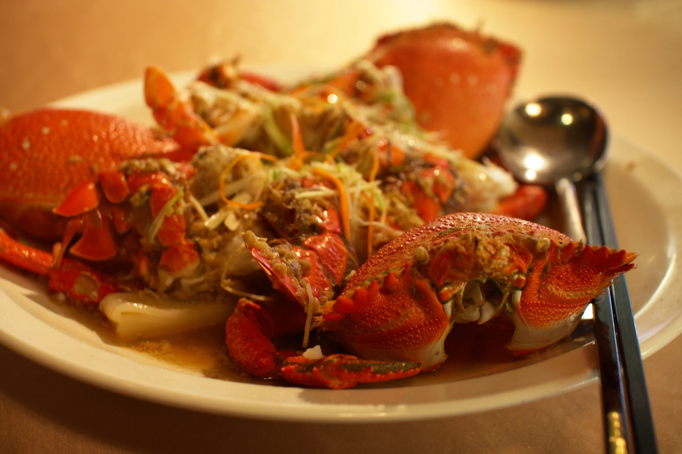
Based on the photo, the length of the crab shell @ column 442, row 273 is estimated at 11.2 centimetres.
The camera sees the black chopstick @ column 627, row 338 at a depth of 24.1 centimetres.
